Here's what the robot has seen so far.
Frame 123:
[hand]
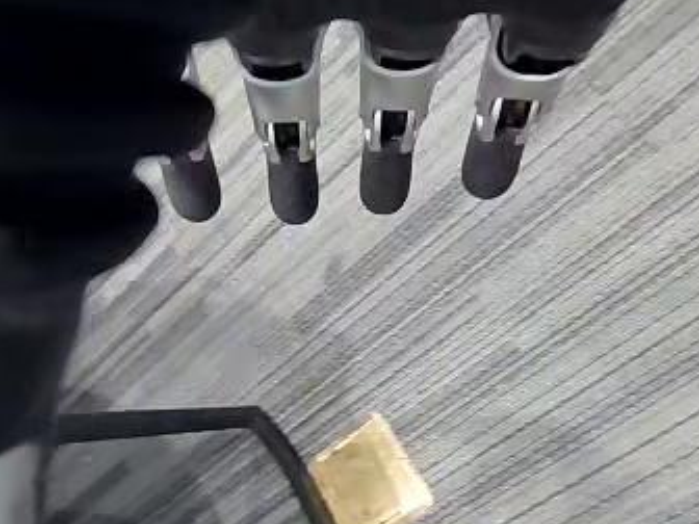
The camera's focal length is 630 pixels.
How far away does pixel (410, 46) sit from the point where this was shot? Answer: About 0.129 metres.
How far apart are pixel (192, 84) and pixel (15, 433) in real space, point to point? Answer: About 0.044 metres.
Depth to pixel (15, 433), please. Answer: About 0.067 metres.
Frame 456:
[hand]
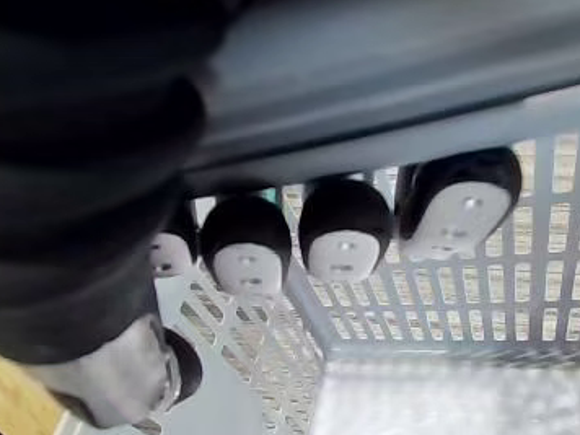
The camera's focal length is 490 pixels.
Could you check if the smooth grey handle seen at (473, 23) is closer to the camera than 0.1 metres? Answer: Yes.
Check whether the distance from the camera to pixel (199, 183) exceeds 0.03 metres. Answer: Yes.
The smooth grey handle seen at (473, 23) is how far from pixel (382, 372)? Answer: About 0.316 metres.
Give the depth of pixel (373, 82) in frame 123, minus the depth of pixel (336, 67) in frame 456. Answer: 0.086 metres.
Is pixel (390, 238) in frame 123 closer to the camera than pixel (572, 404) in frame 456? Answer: No.
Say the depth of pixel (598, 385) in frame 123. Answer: About 0.590 metres.
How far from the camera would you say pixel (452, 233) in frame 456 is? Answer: About 0.087 metres.
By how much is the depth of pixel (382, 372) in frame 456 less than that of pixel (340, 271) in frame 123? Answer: 0.376 metres.
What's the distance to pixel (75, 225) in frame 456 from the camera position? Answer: About 0.057 metres.
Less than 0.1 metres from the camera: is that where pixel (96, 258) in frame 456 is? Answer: Yes.
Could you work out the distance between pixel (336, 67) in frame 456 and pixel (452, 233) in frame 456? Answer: About 0.037 metres.
